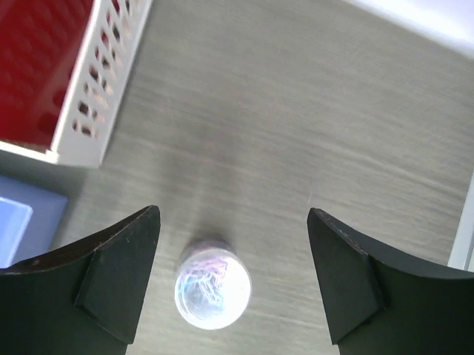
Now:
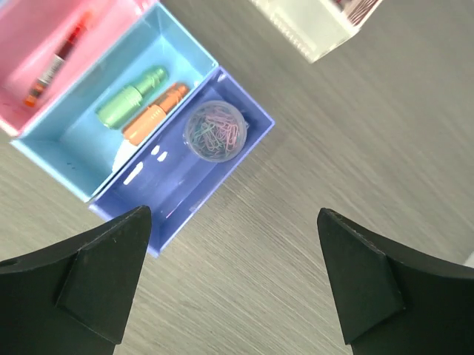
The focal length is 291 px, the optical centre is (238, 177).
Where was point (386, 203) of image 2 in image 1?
[292, 284]
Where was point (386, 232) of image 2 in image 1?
[310, 317]
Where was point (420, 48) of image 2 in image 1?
[244, 72]
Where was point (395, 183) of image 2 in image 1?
[294, 253]
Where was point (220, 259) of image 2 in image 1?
out of view
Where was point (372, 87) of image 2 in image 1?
[201, 153]
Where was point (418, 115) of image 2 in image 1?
[283, 155]
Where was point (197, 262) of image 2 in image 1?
out of view
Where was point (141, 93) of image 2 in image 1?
out of view
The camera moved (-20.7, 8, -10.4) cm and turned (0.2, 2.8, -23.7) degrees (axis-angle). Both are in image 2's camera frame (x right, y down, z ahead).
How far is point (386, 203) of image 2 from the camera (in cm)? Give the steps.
Match in image 1: (292, 284)
Lens distortion: small
With the camera's turn undone = (292, 284) rotated by (-0.2, -2.8, 23.7) degrees = (230, 294)
Disparity in x = 230 - 386 = -156 px
Pixels from centre = 230 - 238 = -8 px
Depth = (focal length * move right - pixels from centre * move ahead) / disparity = (291 * (-20.7) - (-8) * (-10.4)) / (-156) = (-6023.7 - 83.2) / (-156) = -6106.9 / (-156) = 39.1 cm
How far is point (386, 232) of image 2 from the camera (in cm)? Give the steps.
Match in image 1: (310, 317)
Lens distortion: small
With the camera's turn undone = (310, 317) rotated by (-0.2, -2.8, 23.7) degrees = (234, 332)
Disparity in x = 234 - 386 = -152 px
Pixels from centre = 234 - 238 = -4 px
Depth = (focal length * move right - pixels from centre * move ahead) / disparity = (291 * (-20.7) - (-4) * (-10.4)) / (-152) = (-6023.7 - 41.6) / (-152) = -6065.3 / (-152) = 39.9 cm
